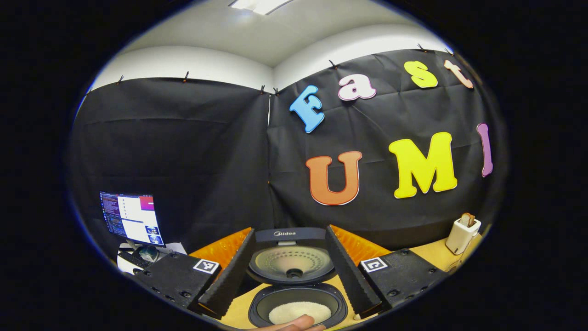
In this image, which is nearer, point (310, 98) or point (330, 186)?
point (330, 186)

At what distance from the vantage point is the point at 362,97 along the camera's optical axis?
620mm

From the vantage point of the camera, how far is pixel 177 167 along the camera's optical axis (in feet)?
2.03

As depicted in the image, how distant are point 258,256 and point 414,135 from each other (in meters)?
0.72

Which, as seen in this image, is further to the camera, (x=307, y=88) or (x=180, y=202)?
(x=307, y=88)

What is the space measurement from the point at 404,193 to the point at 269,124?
0.96 meters

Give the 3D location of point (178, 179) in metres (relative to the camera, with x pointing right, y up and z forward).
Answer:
(-0.629, -0.076, 0.623)

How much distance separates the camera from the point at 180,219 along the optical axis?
1.973 ft

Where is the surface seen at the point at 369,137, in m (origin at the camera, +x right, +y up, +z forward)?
(0.363, 0.158, 0.615)

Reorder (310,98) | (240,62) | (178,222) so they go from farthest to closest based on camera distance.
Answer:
(240,62) → (310,98) → (178,222)

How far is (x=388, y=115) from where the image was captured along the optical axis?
1.761 feet

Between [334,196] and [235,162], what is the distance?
610 mm

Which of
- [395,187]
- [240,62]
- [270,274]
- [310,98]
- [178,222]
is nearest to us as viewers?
[270,274]

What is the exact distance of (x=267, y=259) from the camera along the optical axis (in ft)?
0.75

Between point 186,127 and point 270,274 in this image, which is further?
point 186,127

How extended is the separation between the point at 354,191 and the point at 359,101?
1.715 feet

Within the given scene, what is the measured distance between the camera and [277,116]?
3.237ft

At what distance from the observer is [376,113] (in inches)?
22.79

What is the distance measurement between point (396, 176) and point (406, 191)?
0.290ft

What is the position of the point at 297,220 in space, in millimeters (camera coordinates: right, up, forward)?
(29, -356, 792)

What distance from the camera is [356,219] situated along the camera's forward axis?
2.002 feet

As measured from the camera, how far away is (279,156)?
903 millimetres

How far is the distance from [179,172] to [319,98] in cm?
95.8
